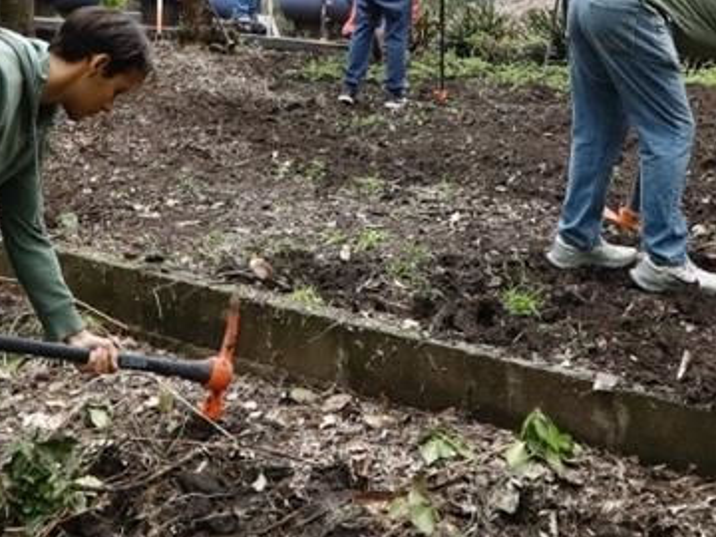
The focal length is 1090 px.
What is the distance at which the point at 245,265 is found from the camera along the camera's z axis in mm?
4038

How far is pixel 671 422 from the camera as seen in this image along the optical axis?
2.97 meters

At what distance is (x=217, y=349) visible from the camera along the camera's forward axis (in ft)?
12.2

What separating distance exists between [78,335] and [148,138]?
390 centimetres

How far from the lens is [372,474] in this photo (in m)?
2.95

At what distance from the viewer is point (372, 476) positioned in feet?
9.66

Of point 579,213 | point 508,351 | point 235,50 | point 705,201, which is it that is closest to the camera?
point 508,351

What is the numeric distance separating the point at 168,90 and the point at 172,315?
446cm

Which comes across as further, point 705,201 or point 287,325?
point 705,201

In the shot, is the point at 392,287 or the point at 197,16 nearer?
the point at 392,287

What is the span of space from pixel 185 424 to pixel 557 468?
1058 millimetres

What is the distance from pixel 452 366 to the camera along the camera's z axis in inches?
128

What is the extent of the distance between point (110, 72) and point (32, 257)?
0.59 m

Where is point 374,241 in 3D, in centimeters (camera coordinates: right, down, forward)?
(6, -11, 436)

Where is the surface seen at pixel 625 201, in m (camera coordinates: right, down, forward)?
(1.23, -0.31, 5.09)

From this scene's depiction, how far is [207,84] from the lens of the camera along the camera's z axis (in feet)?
27.4

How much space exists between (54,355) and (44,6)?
36.0ft

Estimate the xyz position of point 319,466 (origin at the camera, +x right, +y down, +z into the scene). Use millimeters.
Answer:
(-110, 537, 2998)

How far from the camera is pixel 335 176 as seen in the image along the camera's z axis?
18.6 ft

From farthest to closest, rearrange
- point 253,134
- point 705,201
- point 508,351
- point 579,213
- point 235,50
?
point 235,50
point 253,134
point 705,201
point 579,213
point 508,351

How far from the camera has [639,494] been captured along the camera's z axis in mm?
2859

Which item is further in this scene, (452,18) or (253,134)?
(452,18)

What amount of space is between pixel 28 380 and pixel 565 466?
1.72 m
